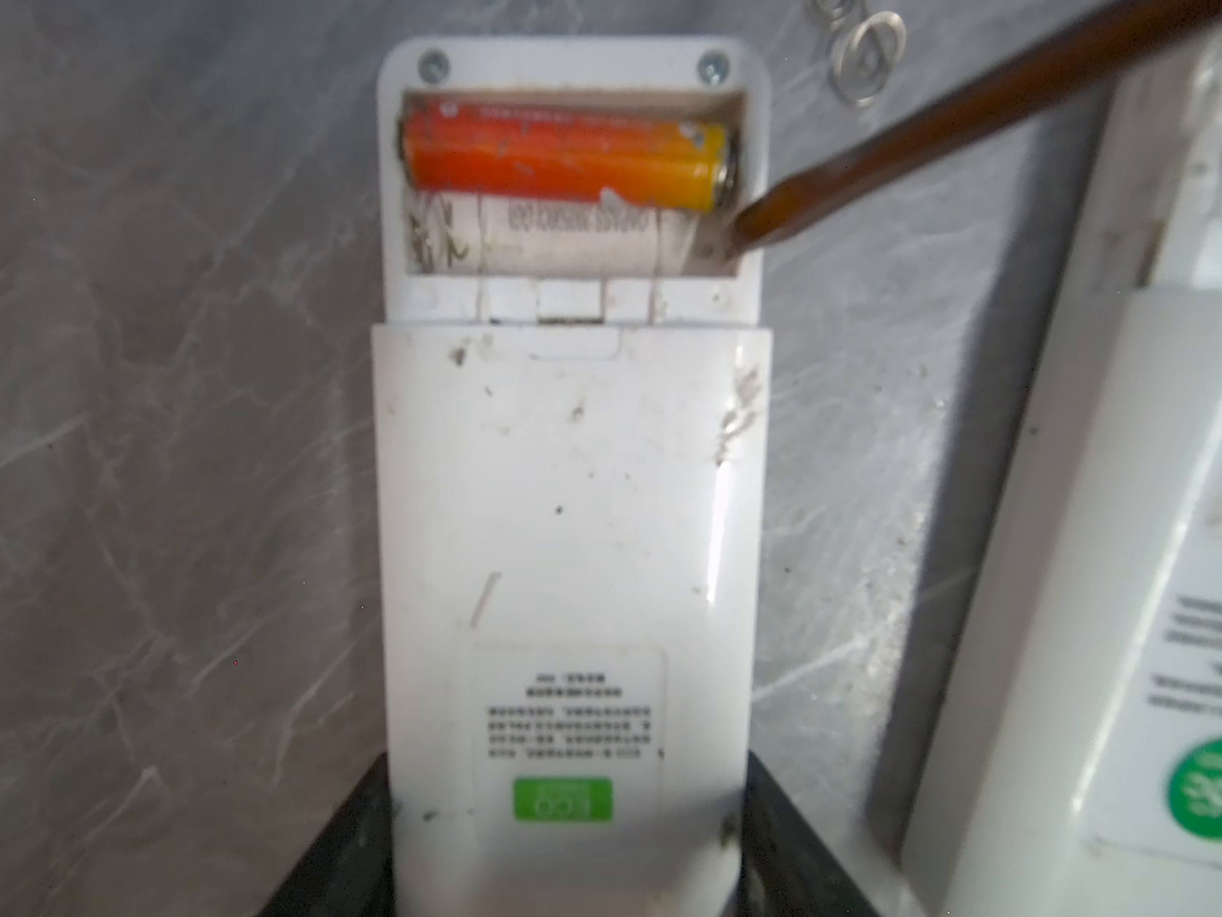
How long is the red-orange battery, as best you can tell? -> 4.5 centimeters
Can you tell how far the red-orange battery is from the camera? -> 7.2 centimeters
